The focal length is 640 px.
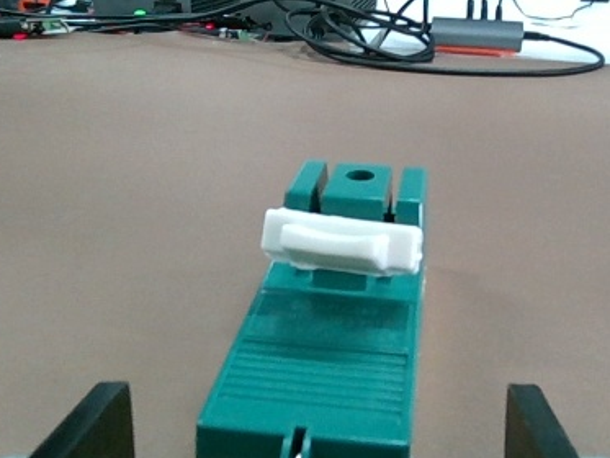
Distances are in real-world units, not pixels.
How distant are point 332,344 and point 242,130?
0.261m

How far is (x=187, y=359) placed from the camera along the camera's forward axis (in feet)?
0.654

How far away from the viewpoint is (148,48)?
61.4cm

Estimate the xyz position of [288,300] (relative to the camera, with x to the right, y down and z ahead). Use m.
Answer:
(-0.004, 0.018, 0.169)

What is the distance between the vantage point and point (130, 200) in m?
0.304

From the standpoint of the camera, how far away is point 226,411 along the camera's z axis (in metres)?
0.136

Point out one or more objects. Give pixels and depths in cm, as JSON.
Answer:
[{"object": "switch", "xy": [321, 357], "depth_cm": 14.9}]

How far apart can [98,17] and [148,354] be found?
0.577 m

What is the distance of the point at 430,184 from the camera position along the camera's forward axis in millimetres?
315

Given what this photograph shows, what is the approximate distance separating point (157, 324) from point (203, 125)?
21.0cm

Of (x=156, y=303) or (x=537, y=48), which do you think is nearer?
(x=156, y=303)

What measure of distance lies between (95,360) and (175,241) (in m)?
0.075

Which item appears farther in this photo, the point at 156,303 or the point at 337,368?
the point at 156,303

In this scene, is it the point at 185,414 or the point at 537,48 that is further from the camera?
the point at 537,48

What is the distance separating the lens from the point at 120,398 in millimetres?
151

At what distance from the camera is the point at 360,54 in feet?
1.821

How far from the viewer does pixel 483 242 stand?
259 mm

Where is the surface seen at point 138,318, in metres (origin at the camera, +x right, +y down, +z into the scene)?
(-0.055, 0.029, 0.220)
